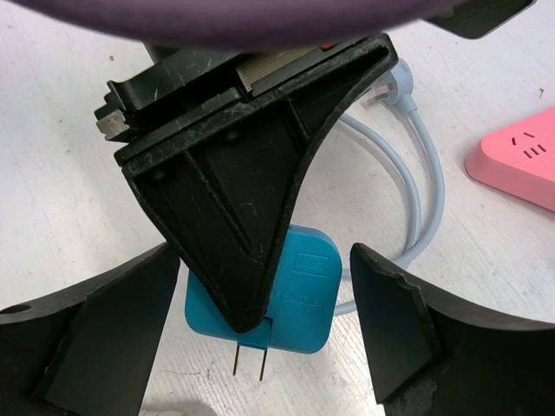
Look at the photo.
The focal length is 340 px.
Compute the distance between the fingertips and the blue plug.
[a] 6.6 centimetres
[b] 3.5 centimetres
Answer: b
